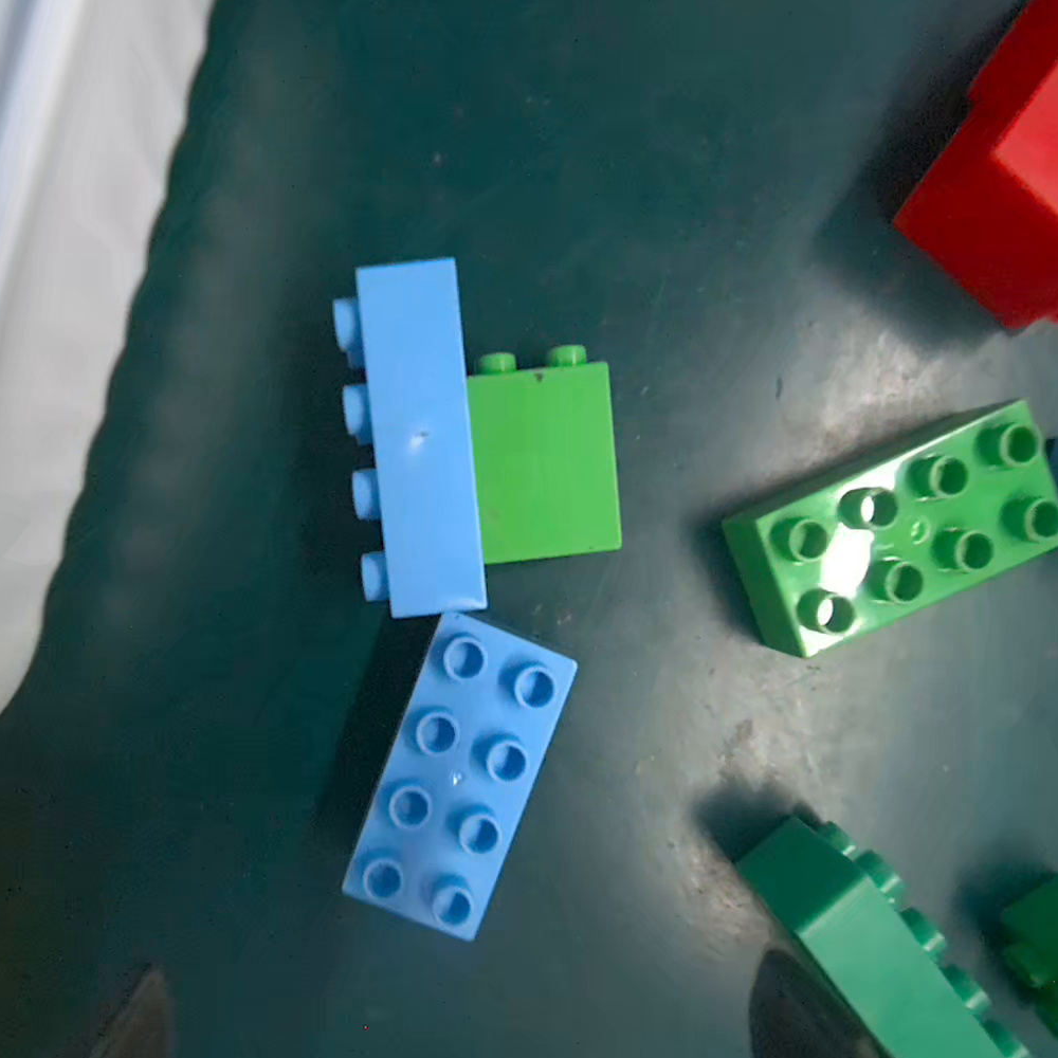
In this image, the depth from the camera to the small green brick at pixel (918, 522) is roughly 15.8 centimetres.
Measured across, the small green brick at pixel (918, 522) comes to 3.3 centimetres.
